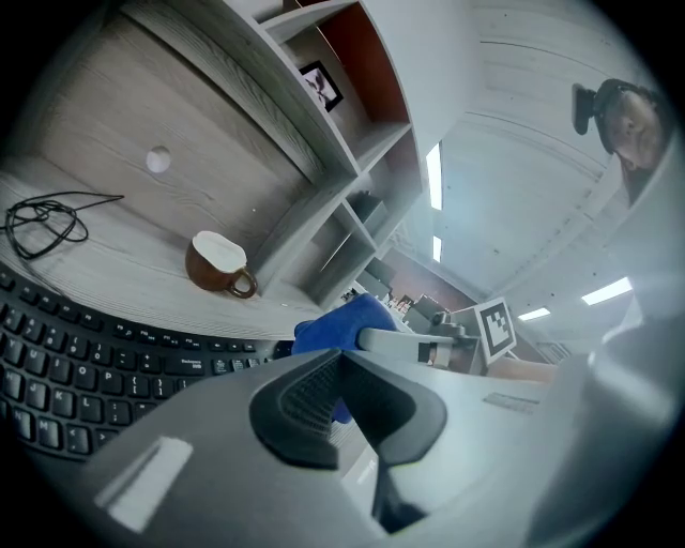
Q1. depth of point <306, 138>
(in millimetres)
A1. 289

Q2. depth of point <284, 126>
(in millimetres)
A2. 253

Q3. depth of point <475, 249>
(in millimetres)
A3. 2834

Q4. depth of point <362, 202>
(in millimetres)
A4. 503

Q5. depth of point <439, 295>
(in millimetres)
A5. 4294

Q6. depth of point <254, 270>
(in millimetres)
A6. 377

